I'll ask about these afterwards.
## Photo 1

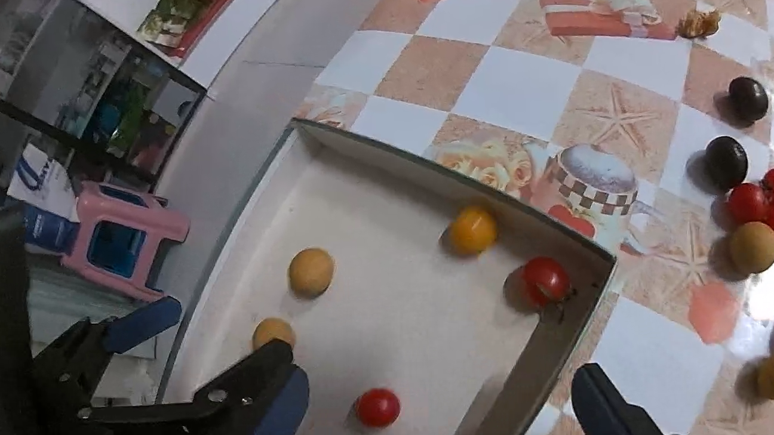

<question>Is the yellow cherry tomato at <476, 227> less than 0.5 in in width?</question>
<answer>nope</answer>
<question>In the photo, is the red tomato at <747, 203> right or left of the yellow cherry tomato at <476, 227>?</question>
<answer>right</answer>
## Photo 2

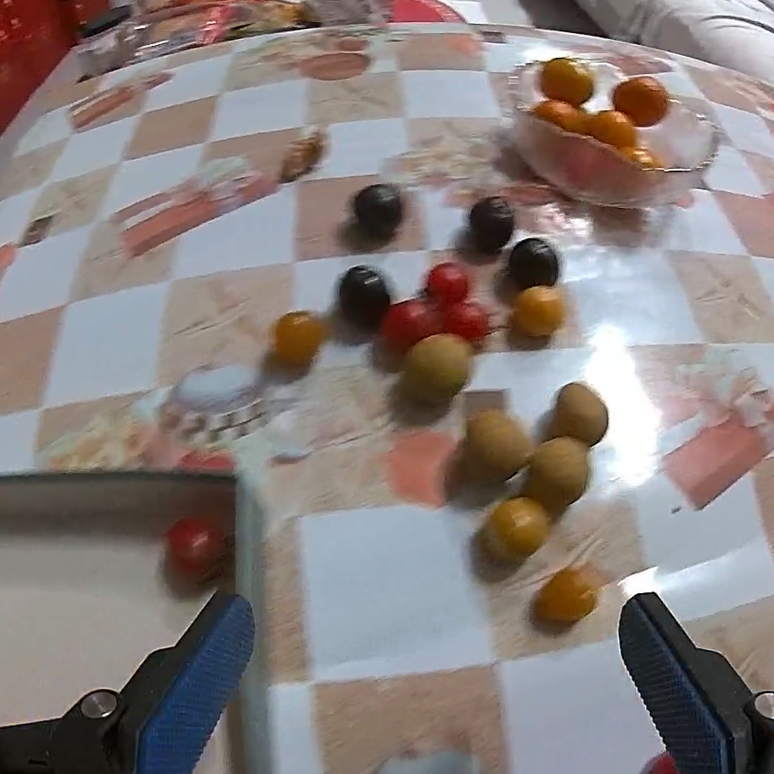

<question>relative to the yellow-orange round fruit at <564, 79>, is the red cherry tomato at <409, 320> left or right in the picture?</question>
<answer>left</answer>
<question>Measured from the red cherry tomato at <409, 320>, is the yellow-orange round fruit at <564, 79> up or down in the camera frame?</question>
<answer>up</answer>
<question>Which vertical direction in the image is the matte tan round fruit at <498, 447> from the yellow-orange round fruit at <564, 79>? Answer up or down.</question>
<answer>down</answer>
